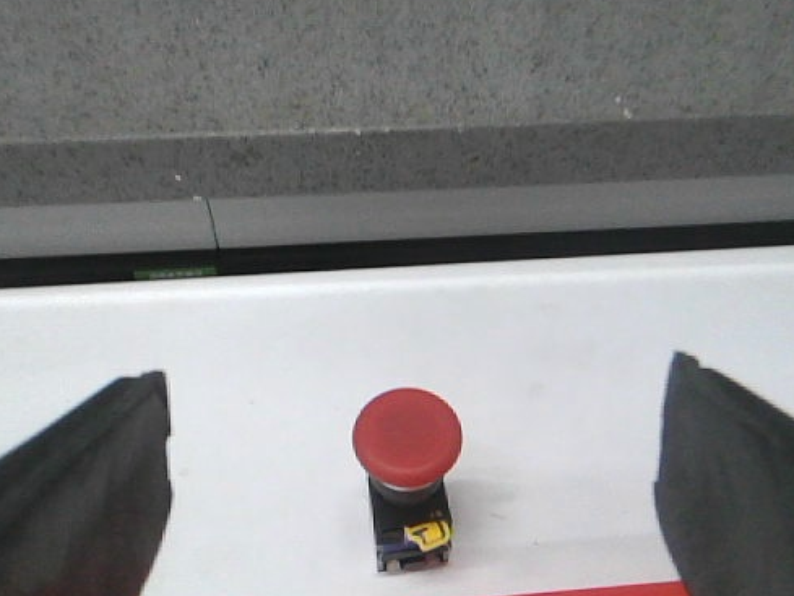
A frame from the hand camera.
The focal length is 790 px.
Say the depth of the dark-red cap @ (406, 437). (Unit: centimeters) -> Depth: 27.5 centimeters.
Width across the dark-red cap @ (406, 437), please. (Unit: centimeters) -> Somewhere near 3.8 centimeters.
